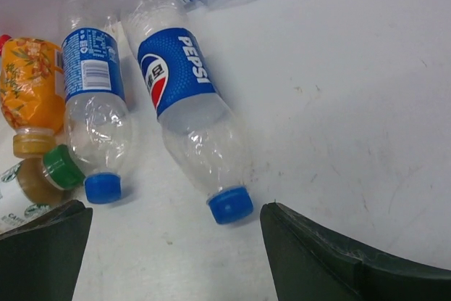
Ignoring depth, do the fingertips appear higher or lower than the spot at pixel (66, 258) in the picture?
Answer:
higher
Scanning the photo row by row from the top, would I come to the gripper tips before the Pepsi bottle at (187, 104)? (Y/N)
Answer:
N
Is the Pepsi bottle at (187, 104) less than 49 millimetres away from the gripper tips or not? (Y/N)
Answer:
N
